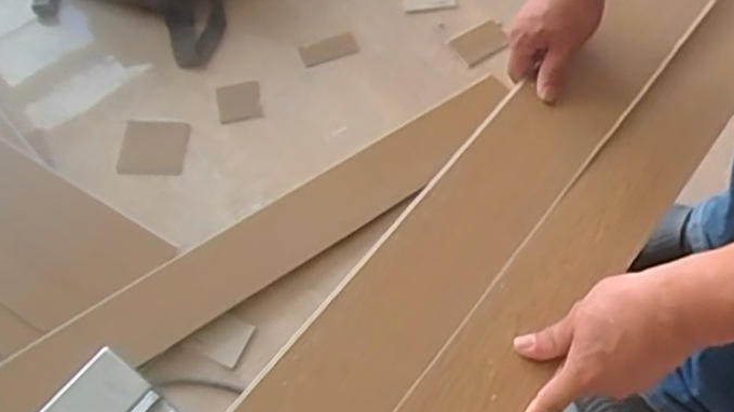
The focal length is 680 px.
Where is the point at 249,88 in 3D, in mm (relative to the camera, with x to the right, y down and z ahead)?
(-185, -184, 1067)

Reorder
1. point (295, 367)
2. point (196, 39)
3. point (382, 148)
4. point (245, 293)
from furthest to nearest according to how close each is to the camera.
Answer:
point (196, 39) → point (382, 148) → point (245, 293) → point (295, 367)

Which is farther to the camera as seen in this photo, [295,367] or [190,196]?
[190,196]

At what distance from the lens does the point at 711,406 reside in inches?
28.75

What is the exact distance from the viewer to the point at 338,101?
1068 mm

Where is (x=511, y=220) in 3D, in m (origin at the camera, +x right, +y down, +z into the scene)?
(0.130, 0.013, 0.618)

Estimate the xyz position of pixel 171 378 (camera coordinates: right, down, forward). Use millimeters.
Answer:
(-239, 210, 813)

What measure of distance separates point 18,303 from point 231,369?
0.386m

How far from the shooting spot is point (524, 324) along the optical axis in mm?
571

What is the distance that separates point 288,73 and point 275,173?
7.64 inches

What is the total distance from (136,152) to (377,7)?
0.477 metres

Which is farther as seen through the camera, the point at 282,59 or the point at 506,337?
the point at 282,59

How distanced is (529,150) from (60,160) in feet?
2.455

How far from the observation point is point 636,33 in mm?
735

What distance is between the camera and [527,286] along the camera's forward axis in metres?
0.587

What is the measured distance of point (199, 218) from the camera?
36.77 inches

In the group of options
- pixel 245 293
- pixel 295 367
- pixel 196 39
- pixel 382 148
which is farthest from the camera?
pixel 196 39

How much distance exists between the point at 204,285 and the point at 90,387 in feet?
1.104

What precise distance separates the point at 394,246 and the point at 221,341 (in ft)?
1.147

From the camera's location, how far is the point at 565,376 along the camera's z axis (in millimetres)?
517

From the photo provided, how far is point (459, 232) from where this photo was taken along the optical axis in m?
0.609

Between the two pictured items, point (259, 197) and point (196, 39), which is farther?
point (196, 39)

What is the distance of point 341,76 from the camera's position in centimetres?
110.5
